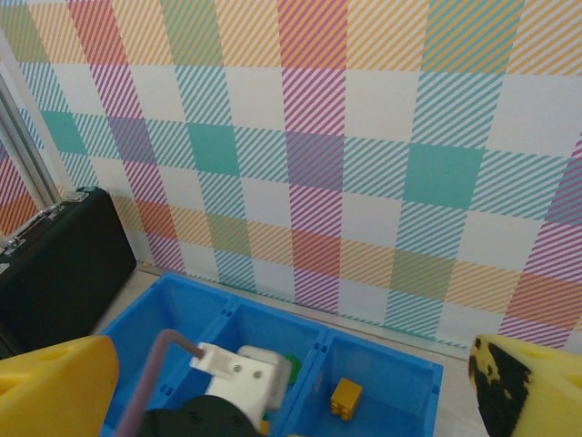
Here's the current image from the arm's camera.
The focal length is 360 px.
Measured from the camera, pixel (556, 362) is 2.9 inches away.
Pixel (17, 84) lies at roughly 26.8 inches from the camera.
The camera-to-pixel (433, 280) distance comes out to 22.2 inches.
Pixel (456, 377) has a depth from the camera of 22.1 inches.
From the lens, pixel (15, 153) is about 29.5 inches away.
